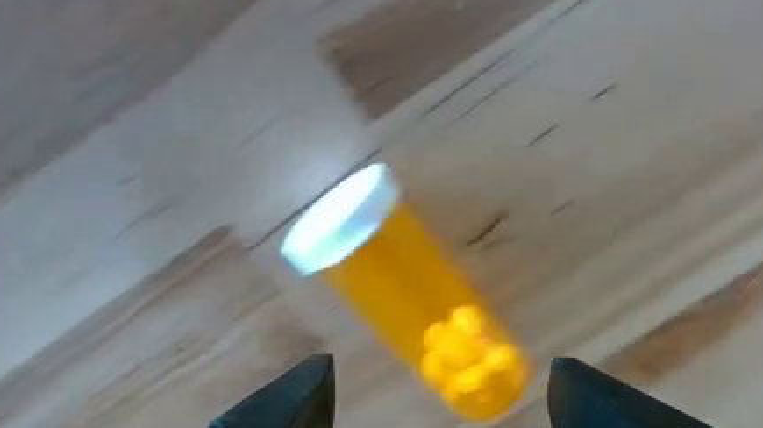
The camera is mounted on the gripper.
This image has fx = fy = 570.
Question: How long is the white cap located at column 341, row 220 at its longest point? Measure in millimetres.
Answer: 31 millimetres

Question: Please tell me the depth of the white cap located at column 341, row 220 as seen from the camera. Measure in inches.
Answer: 5.0 inches

